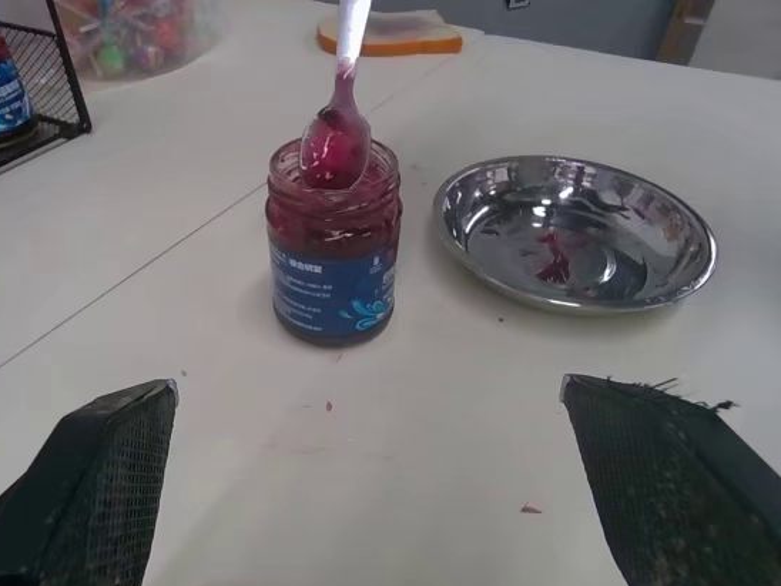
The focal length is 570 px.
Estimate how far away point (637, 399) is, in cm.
8.1
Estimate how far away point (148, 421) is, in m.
0.088
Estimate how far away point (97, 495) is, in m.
0.068
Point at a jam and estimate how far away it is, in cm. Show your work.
Position in the image: (331, 193)
Opposite edges: (269, 242), (396, 244)
Span in the image = √((396 - 269)² + (244 - 242)²) = 127 px
True span ≈ 5.1 cm
Distance = focal length × true span / span in the image = 570 × 5.1 / 127 = 22.9 cm
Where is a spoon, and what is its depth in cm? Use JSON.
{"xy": [339, 111], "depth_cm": 20.8}
